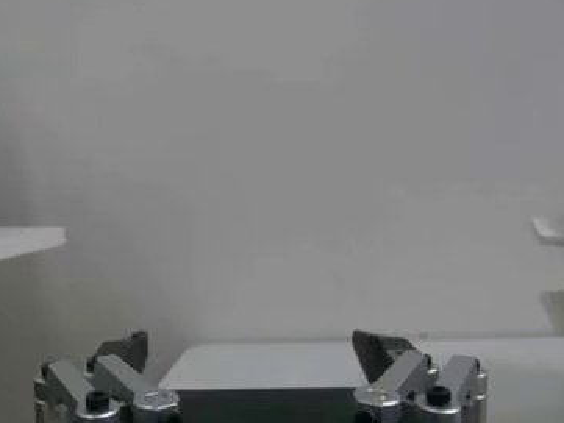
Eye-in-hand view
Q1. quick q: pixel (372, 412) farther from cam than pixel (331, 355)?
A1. nope

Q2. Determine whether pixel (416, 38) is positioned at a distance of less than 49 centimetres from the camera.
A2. nope

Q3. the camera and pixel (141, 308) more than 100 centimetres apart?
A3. nope

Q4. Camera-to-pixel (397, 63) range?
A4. 68.4 centimetres

